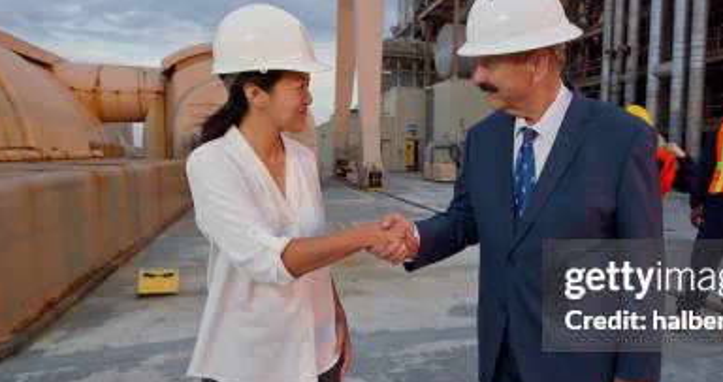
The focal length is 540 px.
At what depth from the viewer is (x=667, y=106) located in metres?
16.7

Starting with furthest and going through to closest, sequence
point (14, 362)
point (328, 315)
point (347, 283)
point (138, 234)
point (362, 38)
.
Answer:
point (362, 38) → point (138, 234) → point (347, 283) → point (14, 362) → point (328, 315)

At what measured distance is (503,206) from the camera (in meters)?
1.53

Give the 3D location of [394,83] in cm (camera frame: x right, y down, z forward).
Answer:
(214, -647, 3271)

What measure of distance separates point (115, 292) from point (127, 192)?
1.95 metres

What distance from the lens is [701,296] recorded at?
3.95 meters

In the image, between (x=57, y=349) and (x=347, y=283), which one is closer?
(x=57, y=349)

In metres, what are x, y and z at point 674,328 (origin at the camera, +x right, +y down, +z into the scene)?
(2.34, 1.03, 3.74)

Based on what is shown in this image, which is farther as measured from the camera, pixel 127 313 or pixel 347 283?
pixel 347 283

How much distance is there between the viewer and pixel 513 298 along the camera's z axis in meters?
1.48

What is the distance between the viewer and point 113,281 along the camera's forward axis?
18.3 ft

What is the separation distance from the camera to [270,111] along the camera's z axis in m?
1.67

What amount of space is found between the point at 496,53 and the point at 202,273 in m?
5.03

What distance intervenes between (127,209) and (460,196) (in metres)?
5.85

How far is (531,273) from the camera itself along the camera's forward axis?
4.70ft

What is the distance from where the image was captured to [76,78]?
13600 millimetres

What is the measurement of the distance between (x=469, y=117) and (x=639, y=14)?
27.3 feet

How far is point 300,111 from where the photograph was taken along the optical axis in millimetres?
1703

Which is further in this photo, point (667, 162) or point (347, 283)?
point (347, 283)

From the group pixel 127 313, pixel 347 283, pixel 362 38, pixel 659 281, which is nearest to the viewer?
pixel 659 281

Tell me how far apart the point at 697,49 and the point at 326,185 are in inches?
469

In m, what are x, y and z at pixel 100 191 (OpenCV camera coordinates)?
(-2.51, 0.00, 5.76)

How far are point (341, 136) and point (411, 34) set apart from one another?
654 inches
